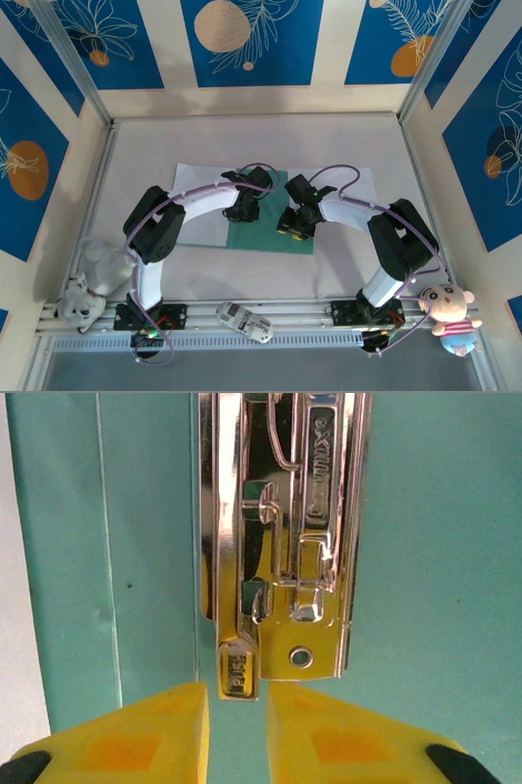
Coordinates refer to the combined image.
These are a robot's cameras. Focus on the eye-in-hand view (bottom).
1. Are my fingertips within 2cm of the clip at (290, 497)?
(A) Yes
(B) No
B
